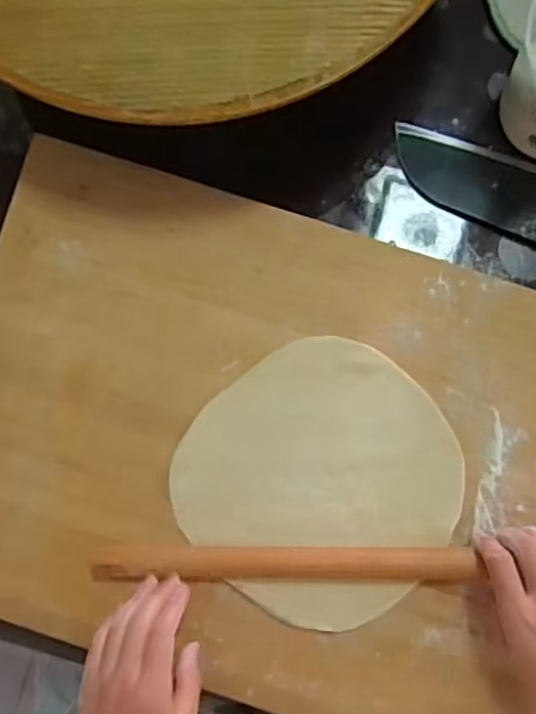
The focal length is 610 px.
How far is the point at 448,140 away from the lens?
55.9 centimetres

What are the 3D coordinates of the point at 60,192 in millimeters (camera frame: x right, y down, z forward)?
(-177, -139, 553)

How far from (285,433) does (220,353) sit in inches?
3.44

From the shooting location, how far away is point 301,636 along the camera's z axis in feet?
1.616

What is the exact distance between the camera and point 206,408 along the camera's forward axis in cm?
52.0

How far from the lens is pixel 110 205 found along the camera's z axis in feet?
1.800

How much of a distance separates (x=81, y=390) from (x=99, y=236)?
0.135 m

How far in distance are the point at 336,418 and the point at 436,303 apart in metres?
0.129

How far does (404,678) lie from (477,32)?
57.2cm

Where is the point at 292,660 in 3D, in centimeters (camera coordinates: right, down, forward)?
(2.1, 25.9, 49.1)

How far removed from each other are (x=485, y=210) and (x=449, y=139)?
0.071 m

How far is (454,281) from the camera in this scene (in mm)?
522

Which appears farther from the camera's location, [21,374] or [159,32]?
[21,374]

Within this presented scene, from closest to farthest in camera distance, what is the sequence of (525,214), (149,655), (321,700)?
1. (149,655)
2. (321,700)
3. (525,214)

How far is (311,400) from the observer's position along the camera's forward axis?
0.512 meters

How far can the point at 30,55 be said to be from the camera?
1.494ft

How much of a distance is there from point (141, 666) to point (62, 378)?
25.0cm

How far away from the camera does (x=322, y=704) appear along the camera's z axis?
49.0 cm

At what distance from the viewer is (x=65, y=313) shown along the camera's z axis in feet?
1.781

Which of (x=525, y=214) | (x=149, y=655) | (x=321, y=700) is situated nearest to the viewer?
(x=149, y=655)

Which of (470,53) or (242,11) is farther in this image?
(470,53)

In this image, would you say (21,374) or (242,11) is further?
(21,374)

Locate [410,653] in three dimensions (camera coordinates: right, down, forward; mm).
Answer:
(121, 251, 485)
